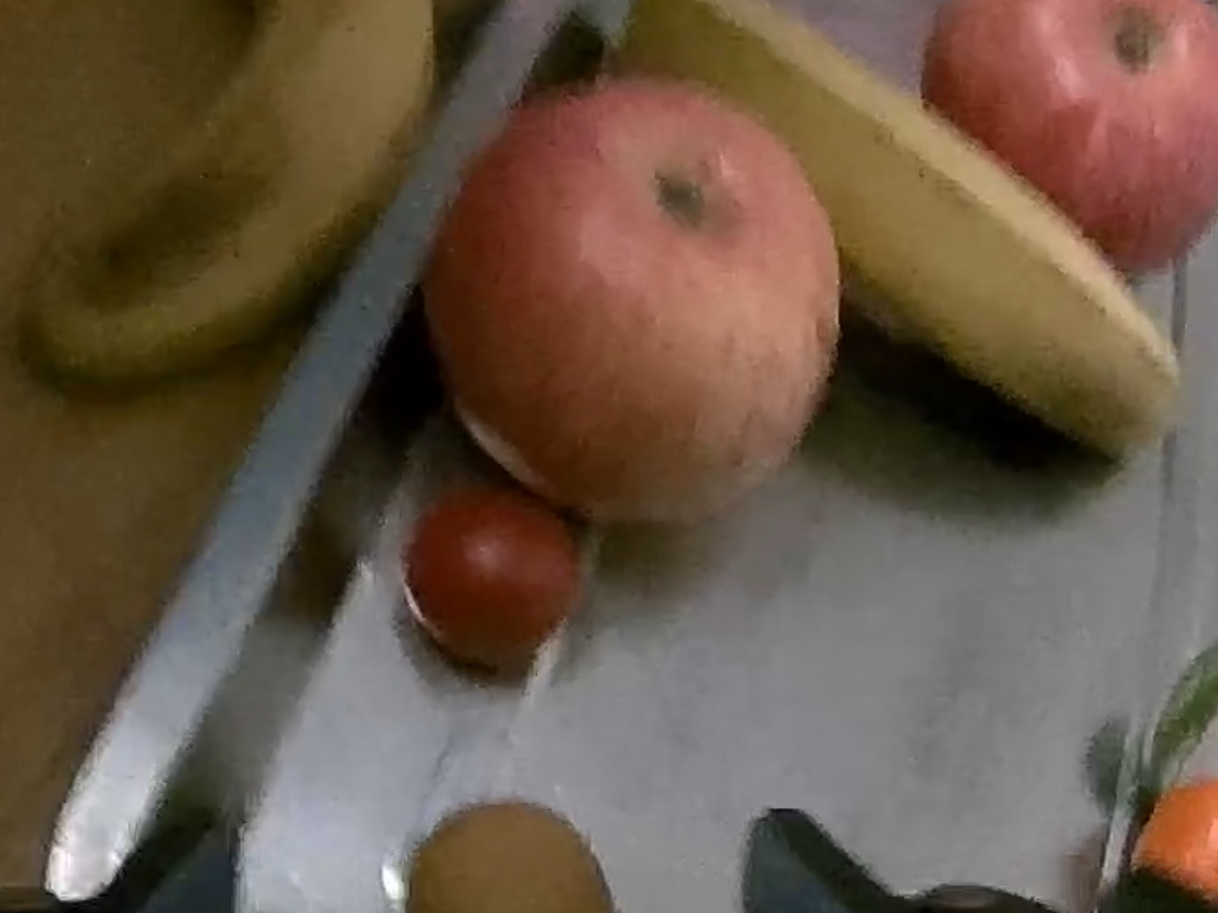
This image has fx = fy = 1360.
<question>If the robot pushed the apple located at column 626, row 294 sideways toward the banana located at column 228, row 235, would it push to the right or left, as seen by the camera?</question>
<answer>left</answer>
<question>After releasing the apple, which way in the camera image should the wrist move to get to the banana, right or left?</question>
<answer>left</answer>
